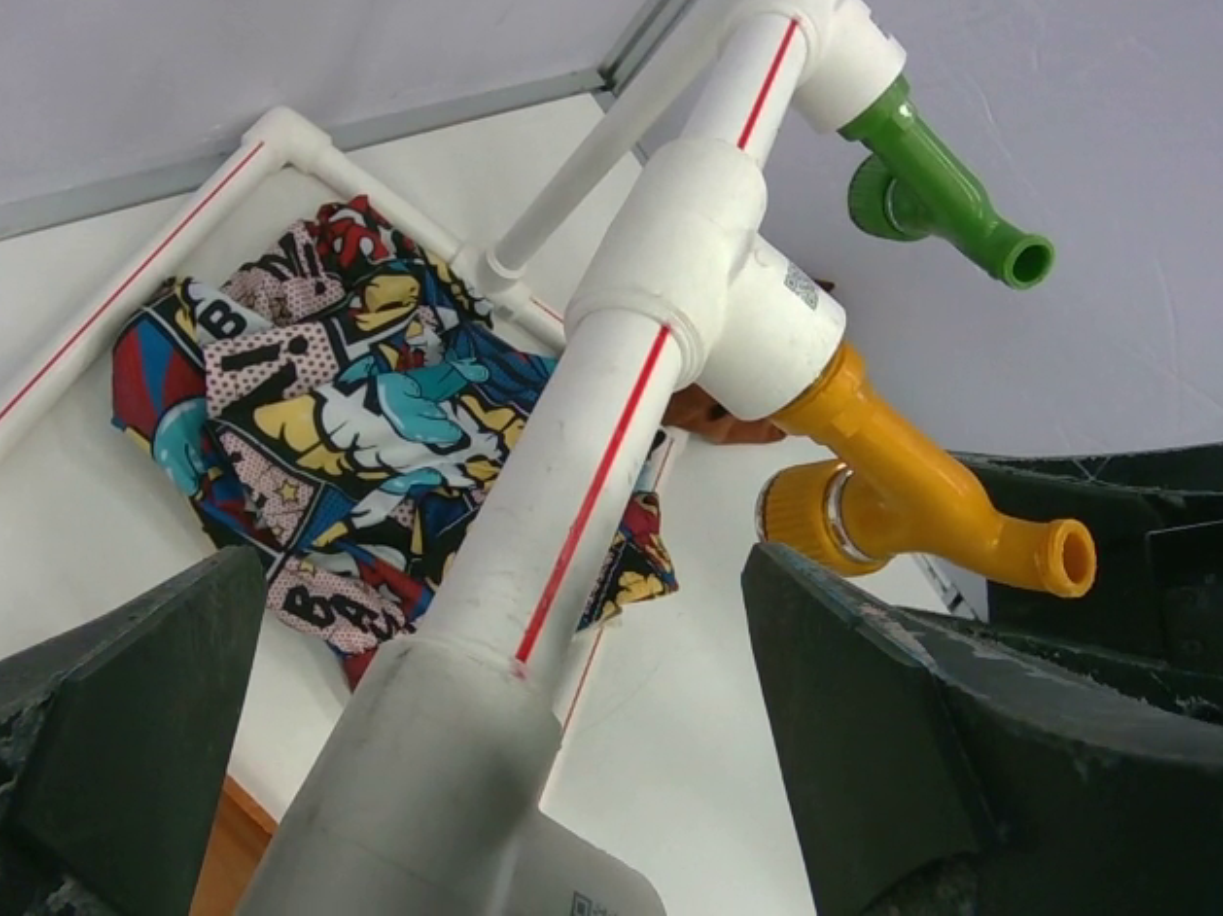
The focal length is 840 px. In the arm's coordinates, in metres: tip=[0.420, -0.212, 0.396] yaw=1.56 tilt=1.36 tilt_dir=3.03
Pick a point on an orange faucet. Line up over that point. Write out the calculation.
Orange faucet: pixel (868, 506)
Spot straight below the gripper: (501, 556)
Error right in the image ~ 0.129 m
Error up in the image ~ 0.042 m
Image right, in the arm's axes = (cos(yaw), sin(yaw)) = (cos(1.56), sin(1.56)) = (0.011, 1.000)
Image up, in the arm's axes = (-sin(yaw), cos(yaw)) = (-1.000, 0.011)
Move = error right * image right + error up * image up = 0.129 * (0.011, 1.000) + 0.042 * (-1.000, 0.011) = (-0.041, 0.129) m
Target = tip + move = (0.420, -0.212) + (-0.041, 0.129) = (0.379, -0.083) m
Length of the move = sqrt((-0.041)**2 + 0.129**2) = 0.135 m
Lined up already (within 0.02 m)? 0.135 >= 0.02, so no
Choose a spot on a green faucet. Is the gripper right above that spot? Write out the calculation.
Green faucet: pixel (914, 187)
Spot straight below the gripper: (501, 556)
Error right in the image ~ 0.180 m
Error up in the image ~ 0.177 m
Image right, in the arm's axes = (cos(yaw), sin(yaw)) = (cos(1.56), sin(1.56)) = (0.011, 1.000)
Image up, in the arm's axes = (-sin(yaw), cos(yaw)) = (-1.000, 0.011)
Move = error right * image right + error up * image up = 0.180 * (0.011, 1.000) + 0.177 * (-1.000, 0.011) = (-0.175, 0.182) m
Target = tip + move = (0.420, -0.212) + (-0.175, 0.182) = (0.245, -0.030) m
Length of the move = sqrt((-0.175)**2 + 0.182**2) = 0.252 m
Lined up (within 0.02 m)? 0.252 >= 0.02, so no
